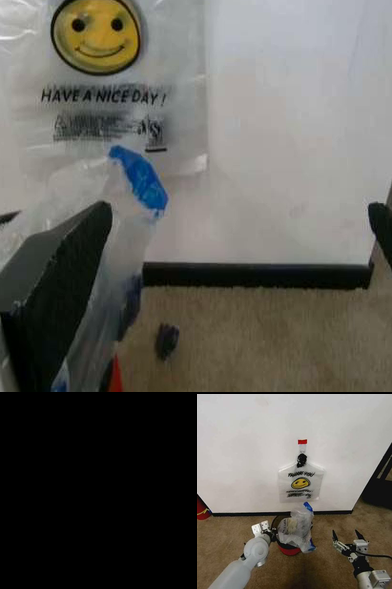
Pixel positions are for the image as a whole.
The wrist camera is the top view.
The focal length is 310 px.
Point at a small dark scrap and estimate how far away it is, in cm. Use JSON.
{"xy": [165, 339], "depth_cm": 60.6}
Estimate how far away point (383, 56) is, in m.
0.47
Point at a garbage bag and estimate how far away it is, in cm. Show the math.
Location: (101, 80)
Endpoints: (7, 76), (204, 76)
Size in the image = 204 - 7 = 197 px
Actual size ≈ 30.5 cm
Depth = focal length * actual size / size in the image = 310 * 30.5 / 197 = 48.0 cm
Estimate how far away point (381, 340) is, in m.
0.60
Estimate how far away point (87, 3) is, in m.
0.43
